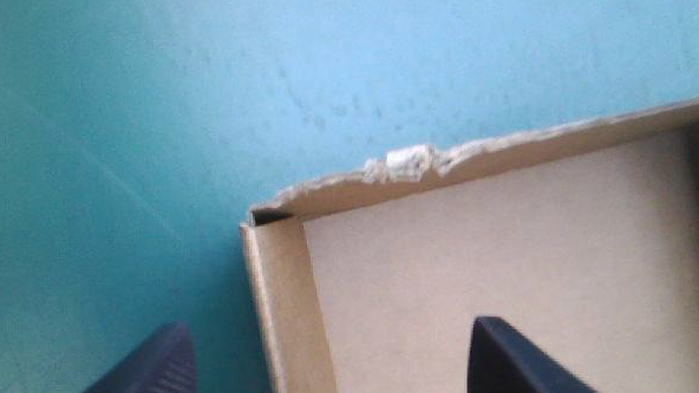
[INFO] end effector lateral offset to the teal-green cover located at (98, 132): 100 mm to the left
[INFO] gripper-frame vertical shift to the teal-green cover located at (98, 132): 13 mm up
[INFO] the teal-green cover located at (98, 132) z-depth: 255 mm
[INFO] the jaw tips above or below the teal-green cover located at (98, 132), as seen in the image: below
